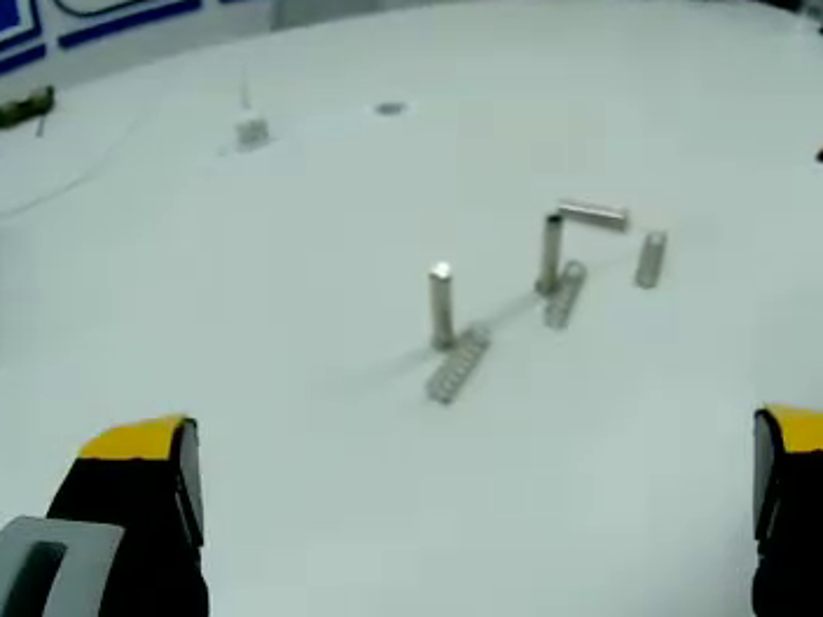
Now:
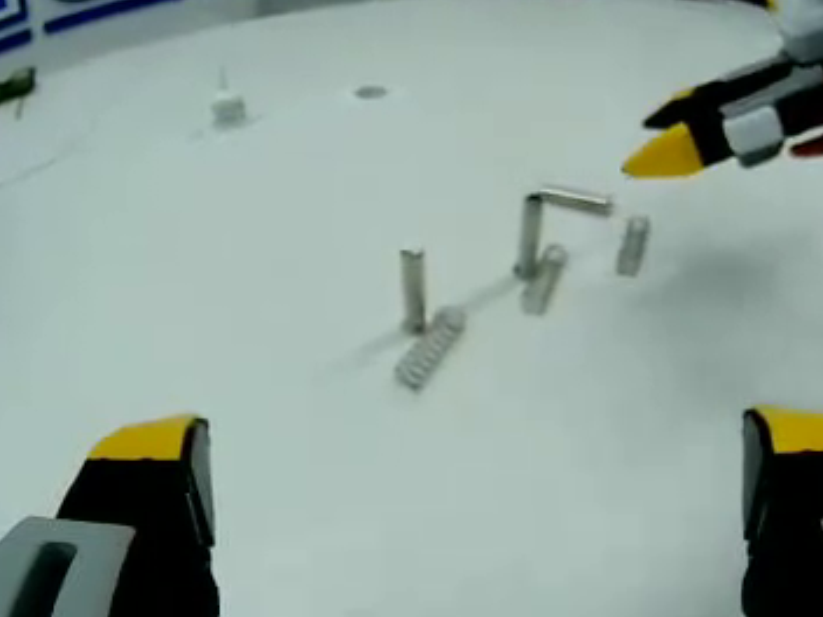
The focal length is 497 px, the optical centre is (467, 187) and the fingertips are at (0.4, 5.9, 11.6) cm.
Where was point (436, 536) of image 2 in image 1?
[463, 541]
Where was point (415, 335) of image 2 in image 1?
[443, 352]
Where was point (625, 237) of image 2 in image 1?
[643, 250]
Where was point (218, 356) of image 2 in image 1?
[248, 374]
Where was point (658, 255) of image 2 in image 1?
[675, 266]
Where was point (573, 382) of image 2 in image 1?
[594, 392]
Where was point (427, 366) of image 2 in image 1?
[456, 381]
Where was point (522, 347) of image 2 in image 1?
[545, 359]
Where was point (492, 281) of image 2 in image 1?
[515, 297]
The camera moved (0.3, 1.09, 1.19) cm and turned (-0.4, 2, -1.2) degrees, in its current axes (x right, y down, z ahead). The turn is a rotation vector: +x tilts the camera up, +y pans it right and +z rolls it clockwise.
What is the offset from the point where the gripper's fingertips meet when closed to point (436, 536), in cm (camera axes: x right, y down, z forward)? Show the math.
Same point in image 1: (463, 541)
Lens distortion: too large to triangulate
Depth: about 17.1 cm
Right of the camera: about -1.3 cm
Down from the camera: about 14.7 cm
Offset = (right, down, depth) - fingertips = (-1.3, 14.7, 17.1) - (0.4, 5.9, 11.6) = (-1.7, 8.8, 5.5) cm
Between the fingers? no
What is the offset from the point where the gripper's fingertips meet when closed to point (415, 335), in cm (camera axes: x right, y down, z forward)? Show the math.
Same point in image 1: (443, 352)
Lens distortion: too large to triangulate
Depth: about 27.2 cm
Right of the camera: about -3.0 cm
Down from the camera: about 8.4 cm
Offset = (right, down, depth) - fingertips = (-3.0, 8.4, 27.2) - (0.4, 5.9, 11.6) = (-3.4, 2.5, 15.6) cm
Between the fingers? no
